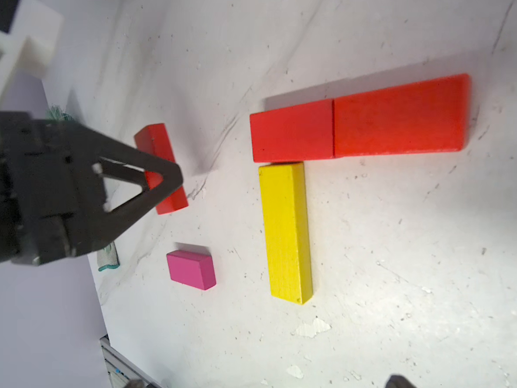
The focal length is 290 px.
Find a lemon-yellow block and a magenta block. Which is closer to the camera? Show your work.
Lemon-yellow block: pixel (282, 178), depth ≈ 18.9 cm
Magenta block: pixel (191, 267), depth ≈ 28.6 cm
Compare the depths: 18.9 < 28.6
Closer to the camera: lemon-yellow block
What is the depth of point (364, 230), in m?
0.175
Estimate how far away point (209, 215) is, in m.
0.273
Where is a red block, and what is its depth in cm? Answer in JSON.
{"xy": [412, 118], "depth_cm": 13.2}
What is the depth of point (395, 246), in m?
0.165
